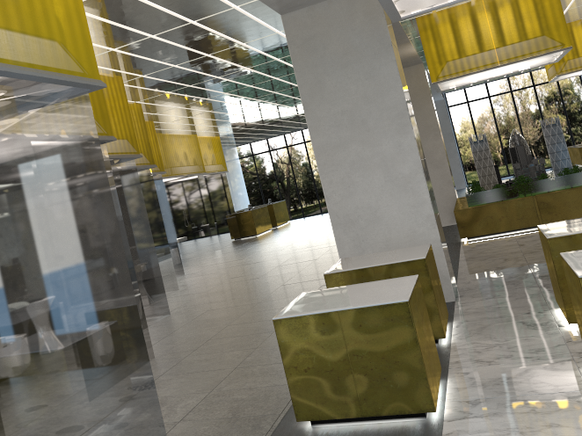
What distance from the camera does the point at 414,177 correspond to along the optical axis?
13.5 metres

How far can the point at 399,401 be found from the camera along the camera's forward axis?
25.2ft

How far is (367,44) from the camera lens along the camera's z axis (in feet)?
44.0

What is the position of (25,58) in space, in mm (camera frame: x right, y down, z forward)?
(-2253, -1407, 6230)

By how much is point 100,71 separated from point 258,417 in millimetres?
10495

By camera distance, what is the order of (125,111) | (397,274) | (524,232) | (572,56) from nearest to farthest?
(397,274) → (125,111) → (524,232) → (572,56)

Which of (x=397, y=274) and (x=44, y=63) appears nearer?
(x=44, y=63)

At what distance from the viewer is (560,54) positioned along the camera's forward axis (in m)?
21.5

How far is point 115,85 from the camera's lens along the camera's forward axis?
686 inches

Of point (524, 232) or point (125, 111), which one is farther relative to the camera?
point (524, 232)

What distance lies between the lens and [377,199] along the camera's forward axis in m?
13.6

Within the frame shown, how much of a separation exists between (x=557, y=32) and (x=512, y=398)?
47.1 ft

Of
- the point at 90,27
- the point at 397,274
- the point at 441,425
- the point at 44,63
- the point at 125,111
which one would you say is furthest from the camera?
the point at 125,111

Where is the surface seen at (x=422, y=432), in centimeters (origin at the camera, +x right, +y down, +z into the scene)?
(110, 192, 741)

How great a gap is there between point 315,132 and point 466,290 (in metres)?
3.72

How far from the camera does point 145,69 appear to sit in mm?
17785

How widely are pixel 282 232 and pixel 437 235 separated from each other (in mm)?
28694

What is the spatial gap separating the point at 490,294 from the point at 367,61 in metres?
4.26

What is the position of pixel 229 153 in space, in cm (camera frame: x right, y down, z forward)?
(-414, -442, 5228)

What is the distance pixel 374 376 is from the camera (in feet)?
25.3

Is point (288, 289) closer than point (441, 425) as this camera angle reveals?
No

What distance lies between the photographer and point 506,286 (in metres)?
14.1

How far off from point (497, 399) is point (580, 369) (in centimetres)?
110
